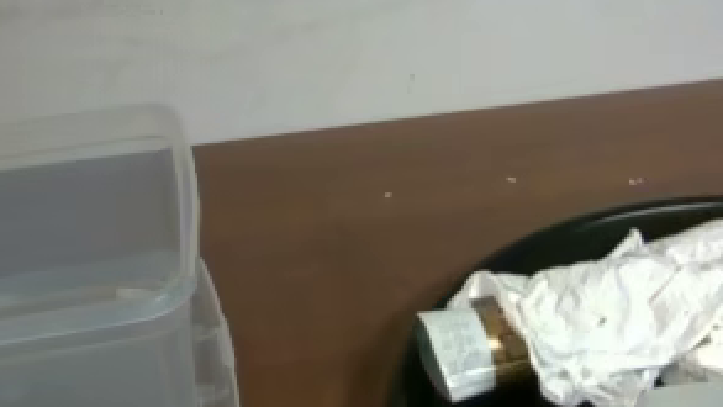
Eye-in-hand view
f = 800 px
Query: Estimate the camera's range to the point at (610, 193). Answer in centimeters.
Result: 52.2 centimeters or so.
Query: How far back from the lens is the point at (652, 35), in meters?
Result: The camera is 0.647 meters from the point at (652, 35).
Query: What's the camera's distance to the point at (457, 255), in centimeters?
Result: It's about 46.5 centimeters away.
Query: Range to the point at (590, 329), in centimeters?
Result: Depth: 33.7 centimeters.
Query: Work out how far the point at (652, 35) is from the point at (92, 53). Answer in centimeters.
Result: approx 41.8 centimeters
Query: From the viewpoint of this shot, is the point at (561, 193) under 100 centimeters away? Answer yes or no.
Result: Yes.
